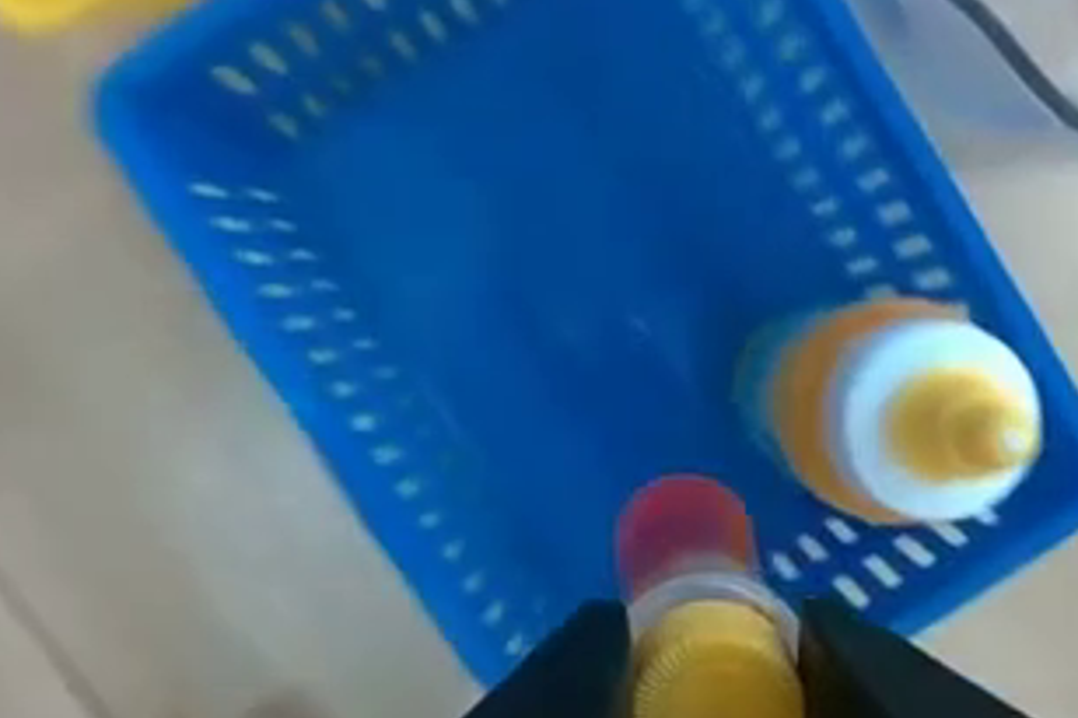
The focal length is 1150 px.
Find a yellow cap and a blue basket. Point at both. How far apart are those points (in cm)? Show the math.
Yellow cap: pixel (715, 677), depth: about 9.5 cm
Blue basket: pixel (519, 145), depth: about 24.0 cm
Gap across the image: about 9.0 cm
Depth gap = 24.0 - 9.5 = 14.5 cm
Distance = sqrt(gap across the image^2 + depth gap^2) = sqrt(9.0^2 + 14.5^2) = 17.1 cm
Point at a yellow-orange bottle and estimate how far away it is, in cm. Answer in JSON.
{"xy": [887, 390], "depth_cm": 15.4}
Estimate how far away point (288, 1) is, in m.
0.185
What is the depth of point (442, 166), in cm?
24.0
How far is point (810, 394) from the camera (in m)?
0.169
